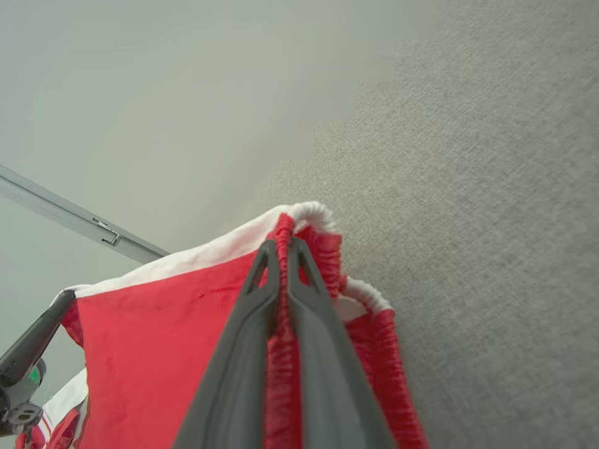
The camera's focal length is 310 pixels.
The spot at (380,157) closer than the spot at (324,20)? Reply YES or NO.
Answer: YES
The spot at (418,274) closer than the spot at (518,239)? Reply YES or NO.
Answer: NO
The spot at (409,356) closer than the spot at (438,216)? Reply YES or NO.
Answer: YES
At what distance from the camera does the spot at (566,62) appear (centimetres)?
Answer: 13.4
